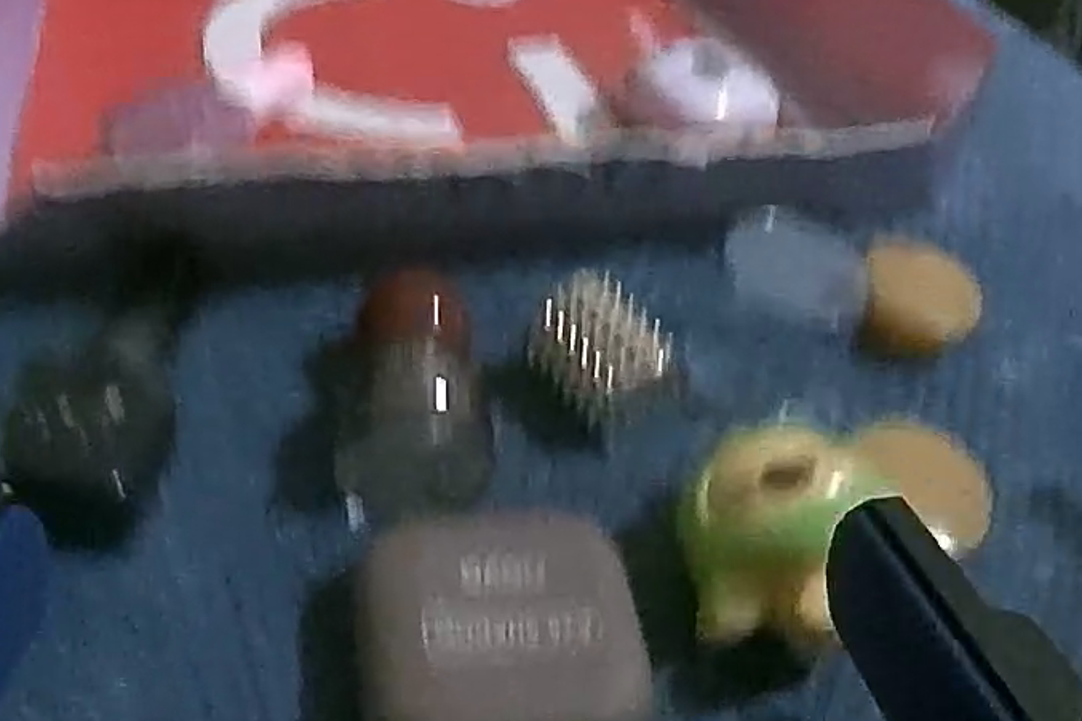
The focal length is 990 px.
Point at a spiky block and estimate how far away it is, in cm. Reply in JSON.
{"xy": [600, 347], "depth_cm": 20.5}
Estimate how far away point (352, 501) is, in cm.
18.9
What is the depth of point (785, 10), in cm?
37.8
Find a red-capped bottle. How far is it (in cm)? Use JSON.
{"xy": [417, 390], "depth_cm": 18.4}
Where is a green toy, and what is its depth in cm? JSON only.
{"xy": [767, 512], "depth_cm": 16.1}
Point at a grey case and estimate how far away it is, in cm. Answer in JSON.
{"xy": [499, 654], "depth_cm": 14.7}
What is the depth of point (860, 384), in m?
0.23
